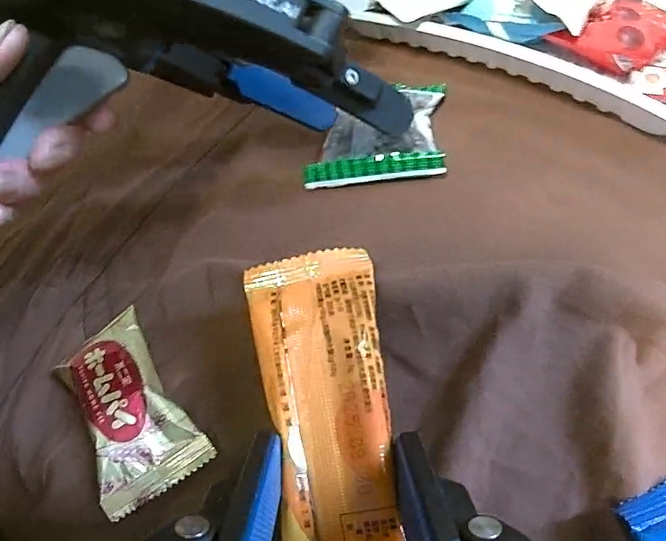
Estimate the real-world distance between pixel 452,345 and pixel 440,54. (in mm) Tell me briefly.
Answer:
The vector from pixel 452,345 to pixel 440,54 has a length of 204 millimeters.
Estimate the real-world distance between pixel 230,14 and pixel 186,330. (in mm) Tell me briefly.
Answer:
The vector from pixel 230,14 to pixel 186,330 has a length of 132 millimeters.
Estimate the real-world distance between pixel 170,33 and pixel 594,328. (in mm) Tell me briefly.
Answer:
The vector from pixel 170,33 to pixel 594,328 has a length of 176 millimeters.
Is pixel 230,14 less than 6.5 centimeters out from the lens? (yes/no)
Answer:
No
